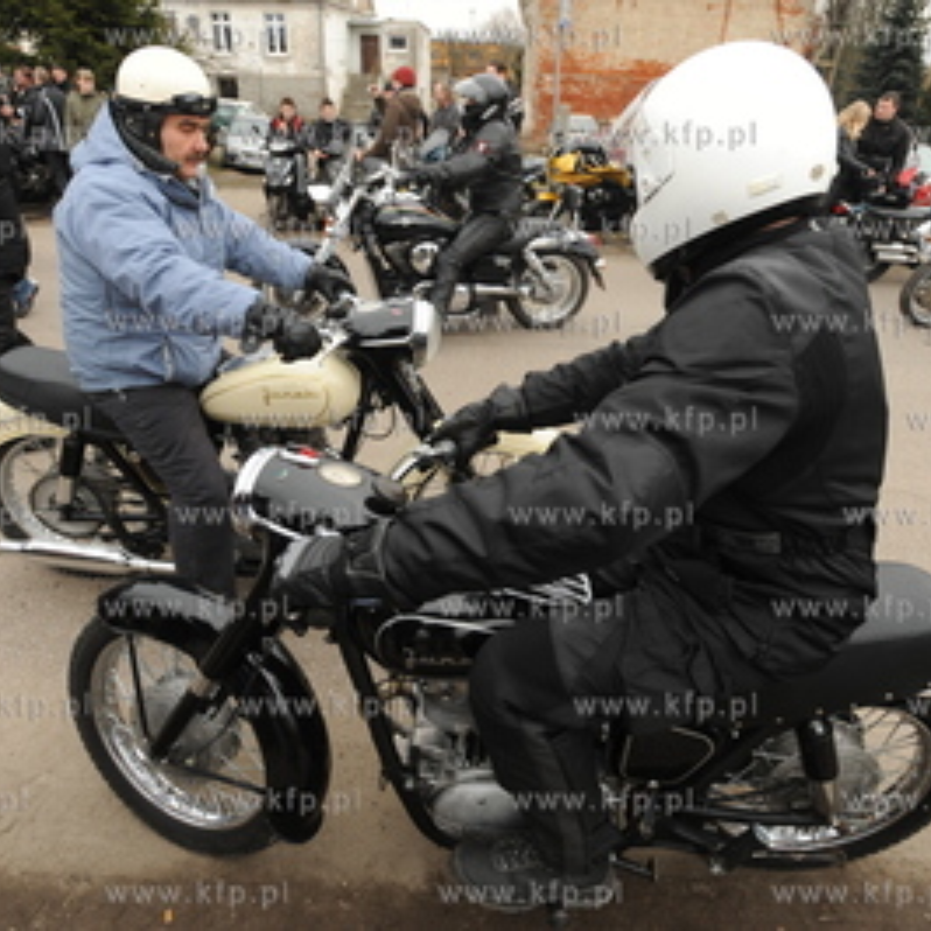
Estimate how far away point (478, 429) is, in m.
1.443
